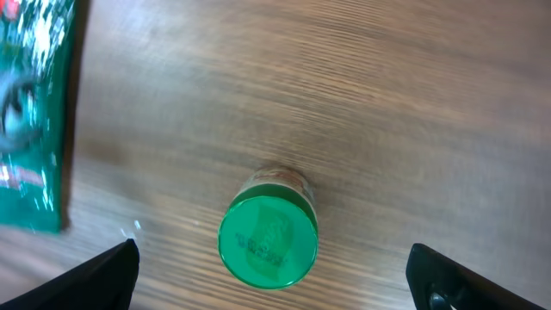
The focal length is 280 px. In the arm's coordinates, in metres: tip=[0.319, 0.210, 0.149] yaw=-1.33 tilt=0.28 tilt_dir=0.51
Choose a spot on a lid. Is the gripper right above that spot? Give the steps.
Lid: at (268, 239)
Where the gripper would land: (283, 189)
Offset right in the picture ≈ -0.008 m
Offset up in the picture ≈ -0.028 m
Picture right, in the arm's axes = (cos(yaw), sin(yaw)) = (cos(-1.33), sin(-1.33)) = (0.238, -0.971)
Picture up, in the arm's axes = (-sin(yaw), cos(yaw)) = (0.971, 0.238)
Move = offset right × picture right + offset up × picture up = -0.008 × (0.238, -0.971) + (-0.028) × (0.971, 0.238) = (-0.029, 0.001) m
Target = tip + move = (0.319, 0.210) + (-0.029, 0.001) = (0.290, 0.211) m
Distance to move = √((-0.029)² + 0.001²) = 0.029 m
Lined up (within 0.02 m)? 0.029 ≥ 0.02, so no
